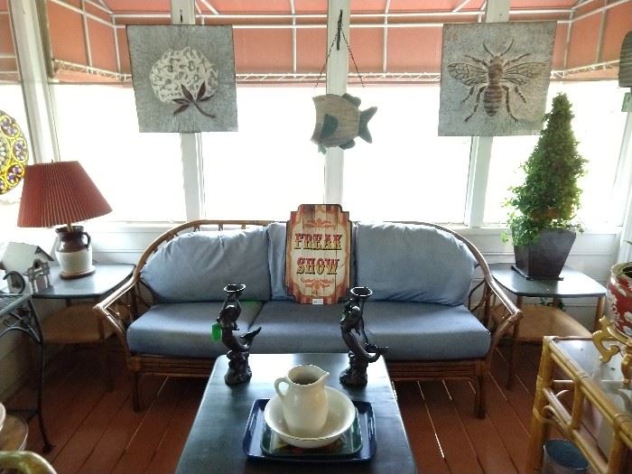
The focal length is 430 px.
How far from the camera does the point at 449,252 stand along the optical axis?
2348mm

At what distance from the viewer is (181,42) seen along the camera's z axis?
7.97ft

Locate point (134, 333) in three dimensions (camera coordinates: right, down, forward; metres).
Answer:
(-0.86, 0.46, 2.03)

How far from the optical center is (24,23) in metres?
2.38

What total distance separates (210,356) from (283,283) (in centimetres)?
58

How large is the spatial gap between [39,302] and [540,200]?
9.36ft

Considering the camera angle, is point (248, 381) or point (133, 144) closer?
point (248, 381)

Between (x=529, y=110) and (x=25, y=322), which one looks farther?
(x=529, y=110)

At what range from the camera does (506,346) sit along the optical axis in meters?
2.72

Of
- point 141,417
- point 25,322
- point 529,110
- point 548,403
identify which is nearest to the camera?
point 548,403

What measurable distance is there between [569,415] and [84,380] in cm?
235

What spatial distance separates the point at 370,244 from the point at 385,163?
68 centimetres

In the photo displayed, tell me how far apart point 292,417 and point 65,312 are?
1854mm

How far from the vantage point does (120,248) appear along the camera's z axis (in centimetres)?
275

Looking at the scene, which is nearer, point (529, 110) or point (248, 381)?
point (248, 381)

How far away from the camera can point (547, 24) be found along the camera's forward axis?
2.38 meters

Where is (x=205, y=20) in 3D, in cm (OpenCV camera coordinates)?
(-65, -127, 251)

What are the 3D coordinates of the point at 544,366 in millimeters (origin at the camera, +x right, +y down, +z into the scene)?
(787, 444, 1476)

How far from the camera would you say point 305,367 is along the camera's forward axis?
1.25m

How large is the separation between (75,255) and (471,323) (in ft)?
6.87

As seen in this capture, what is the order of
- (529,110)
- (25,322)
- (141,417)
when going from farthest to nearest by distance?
(529,110), (141,417), (25,322)

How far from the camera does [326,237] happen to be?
238 centimetres

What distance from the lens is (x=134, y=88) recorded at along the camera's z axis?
249 centimetres
